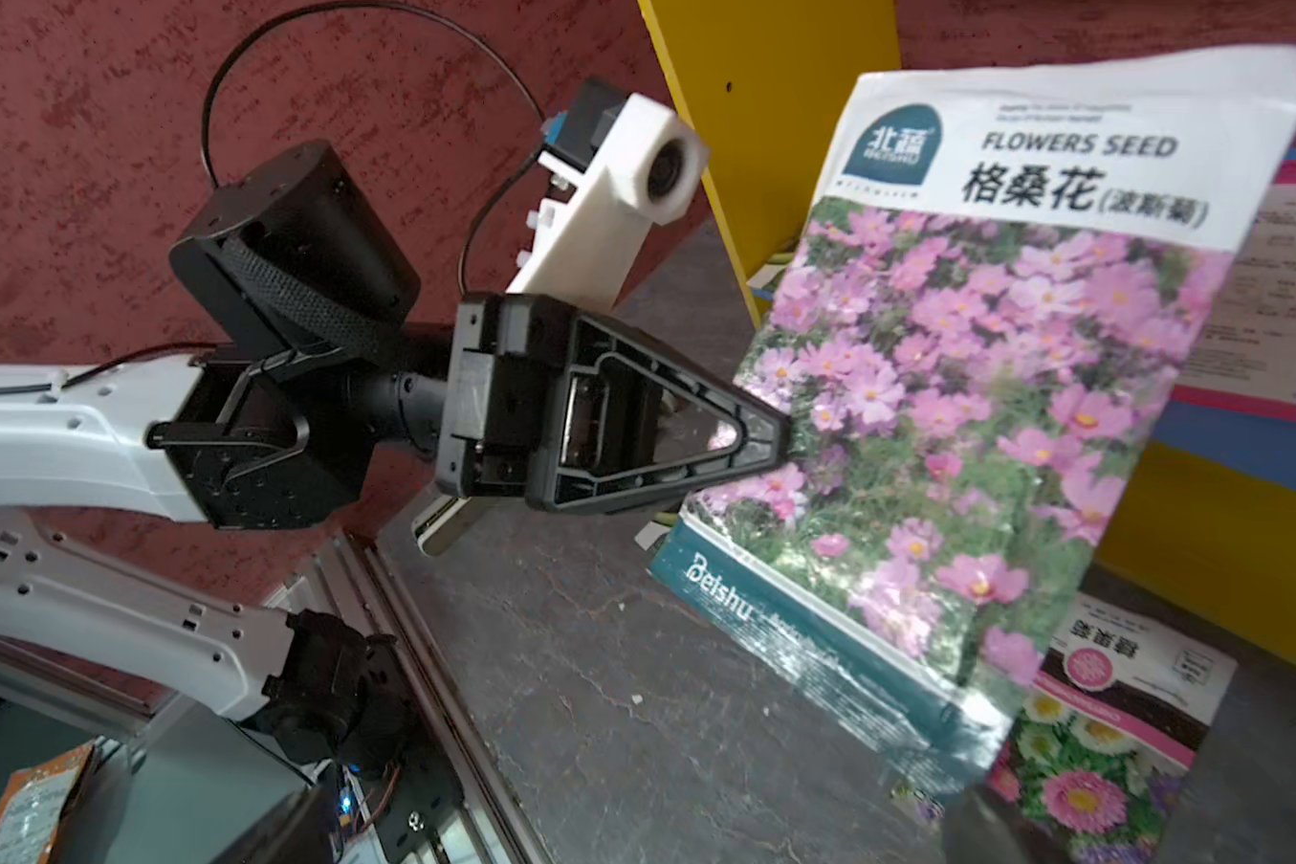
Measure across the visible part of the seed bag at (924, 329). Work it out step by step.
True size ≈ 10.2 cm
Edges: (791, 266), (1147, 435)
Apparent size = √((1147 - 791)² + (435 - 266)²) = 394 px
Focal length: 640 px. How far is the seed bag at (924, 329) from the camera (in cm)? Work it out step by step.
Depth = focal length · true size / apparent size = 640 · 10.2 / 394 = 16.6 cm
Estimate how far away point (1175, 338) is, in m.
0.137
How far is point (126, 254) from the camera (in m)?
0.588
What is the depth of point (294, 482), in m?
0.284
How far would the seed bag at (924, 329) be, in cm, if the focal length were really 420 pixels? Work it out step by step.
Depth = focal length · true size / apparent size = 420 · 10.2 / 394 = 10.9 cm
